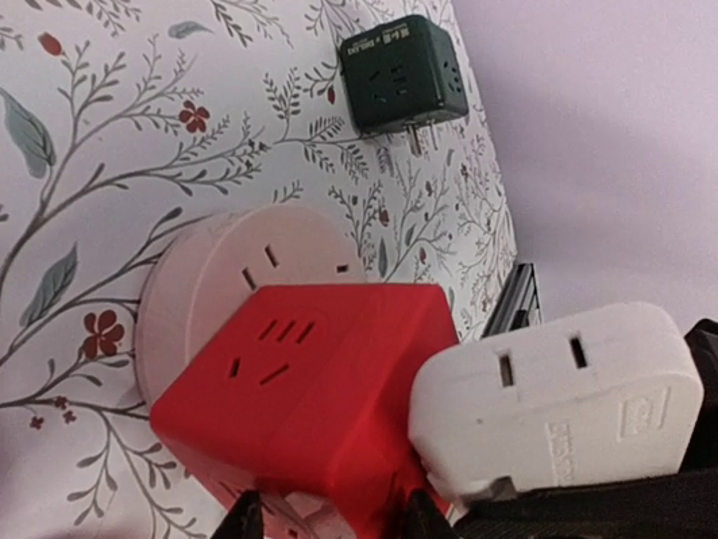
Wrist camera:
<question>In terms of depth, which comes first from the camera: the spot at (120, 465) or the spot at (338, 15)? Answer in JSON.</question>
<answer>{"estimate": "spot at (120, 465)"}</answer>
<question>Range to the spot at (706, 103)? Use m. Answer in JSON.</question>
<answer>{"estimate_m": 0.443}</answer>
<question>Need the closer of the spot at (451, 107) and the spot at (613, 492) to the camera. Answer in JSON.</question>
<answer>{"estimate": "spot at (613, 492)"}</answer>
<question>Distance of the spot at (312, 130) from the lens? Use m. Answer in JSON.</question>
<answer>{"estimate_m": 0.225}</answer>
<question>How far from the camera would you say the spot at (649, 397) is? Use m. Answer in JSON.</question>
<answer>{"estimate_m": 0.064}</answer>
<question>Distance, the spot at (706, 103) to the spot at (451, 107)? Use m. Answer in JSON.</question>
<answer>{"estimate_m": 0.453}</answer>
